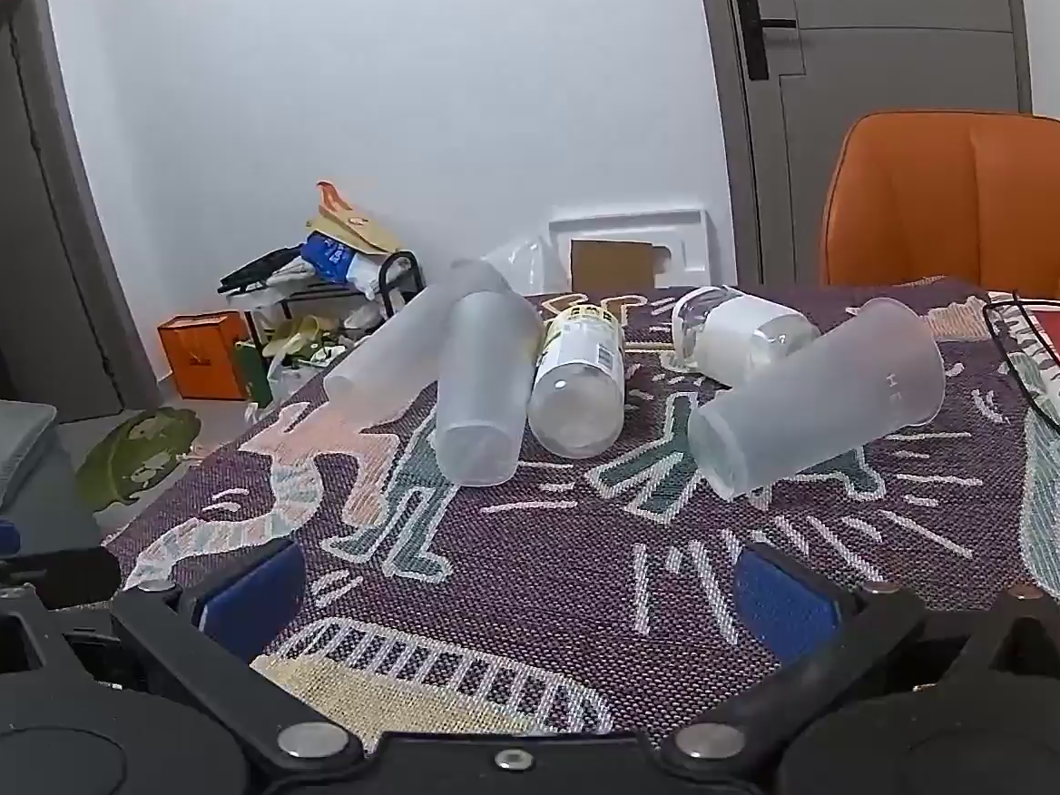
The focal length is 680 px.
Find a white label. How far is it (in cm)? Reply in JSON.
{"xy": [745, 334], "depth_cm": 43.7}
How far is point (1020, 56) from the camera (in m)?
1.112
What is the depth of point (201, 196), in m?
2.188
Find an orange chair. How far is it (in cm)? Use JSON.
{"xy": [981, 211], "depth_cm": 70.5}
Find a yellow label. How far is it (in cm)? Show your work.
Pixel: (581, 339)
Edge pixels: (543, 341), (623, 345)
Apparent size = √((623 - 543)² + (345 - 341)²) = 80 px
Actual size ≈ 5.8 cm
Distance = focal length · actual size / apparent size = 680 · 5.8 / 80 = 49.3 cm
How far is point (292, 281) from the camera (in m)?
1.997
